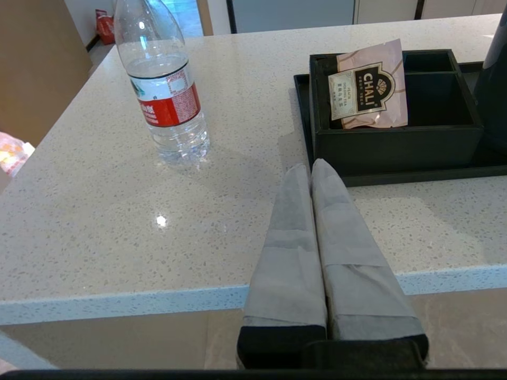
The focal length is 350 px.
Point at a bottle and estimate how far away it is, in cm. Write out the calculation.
Position in the image: (166, 89)
Endpoints: (132, 88), (190, 71)
Span in the image = sqrt((190 - 132)^2 + (88 - 71)^2) = 60 px
True span ≈ 5.9 cm
Depth = focal length * true span / span in the image = 350 * 5.9 / 60 = 34.4 cm
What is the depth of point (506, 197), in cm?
34.8
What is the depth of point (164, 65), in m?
0.32
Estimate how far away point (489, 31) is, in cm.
64.4
